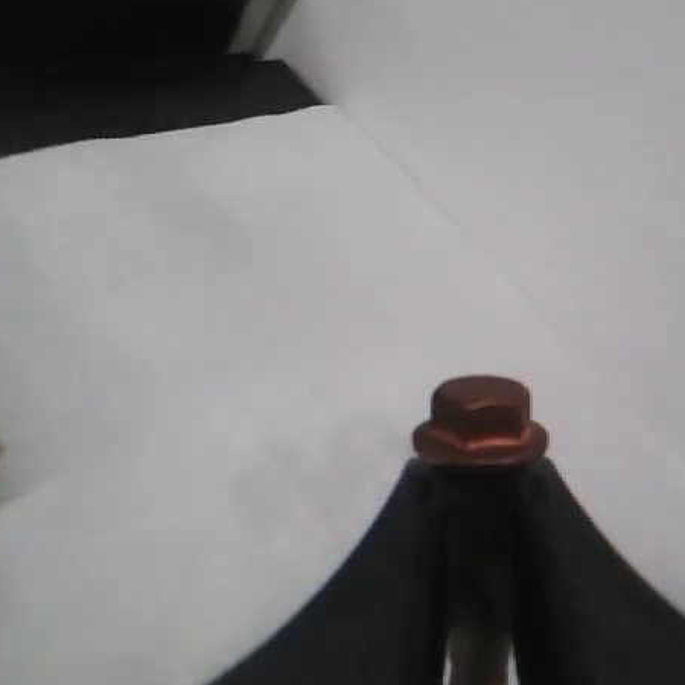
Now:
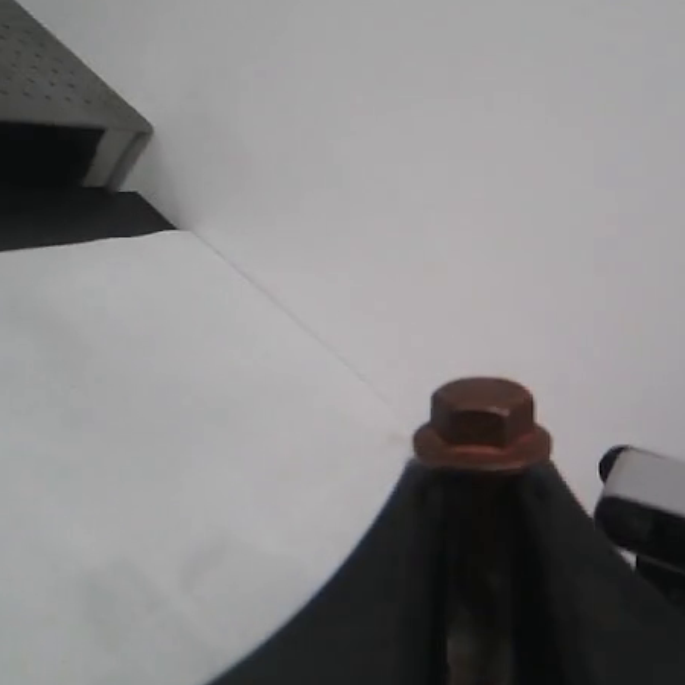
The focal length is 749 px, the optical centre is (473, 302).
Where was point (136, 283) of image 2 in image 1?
[286, 166]
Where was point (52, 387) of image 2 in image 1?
[213, 280]
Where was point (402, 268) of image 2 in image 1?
[563, 164]
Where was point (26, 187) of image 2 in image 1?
[175, 54]
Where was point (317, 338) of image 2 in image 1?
[462, 232]
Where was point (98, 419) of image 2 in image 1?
[258, 317]
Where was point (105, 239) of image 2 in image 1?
[254, 115]
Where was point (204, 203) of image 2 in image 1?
[352, 76]
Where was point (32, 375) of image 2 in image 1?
[194, 267]
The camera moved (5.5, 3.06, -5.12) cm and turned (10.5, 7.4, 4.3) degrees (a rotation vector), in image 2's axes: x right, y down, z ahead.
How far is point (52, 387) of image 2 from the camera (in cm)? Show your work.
In image 1: (213, 280)
Lens distortion: small
Corrected for the turn = (213, 280) rotated by (-10.5, -7.4, -4.3) degrees = (98, 446)
Parallax in y = 446 - 387 = 59 px
Pixels from centre = 446 - 302 = 144 px
Depth = (focal length * move down - pixels from centre * move ahead) / parallax = (749 * 3.06 - 144 * (-5.12)) / 59 = (2291.94 - (-737.28)) / 59 = 3029.22 / 59 = 51.3 cm
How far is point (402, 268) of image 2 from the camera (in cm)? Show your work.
In image 1: (563, 164)
Lens distortion: small
Corrected for the turn = (563, 164) rotated by (-10.5, -7.4, -4.3) degrees = (460, 301)
Parallax in x = 460 - 402 = 58 px
Pixels from centre = 460 - 473 = -13 px
Depth = (focal length * move right - pixels from centre * move ahead) / parallax = (749 * 5.5 - (-13) * (-5.12)) / 58 = (4119.5 - 66.56) / 58 = 4052.94 / 58 = 69.9 cm
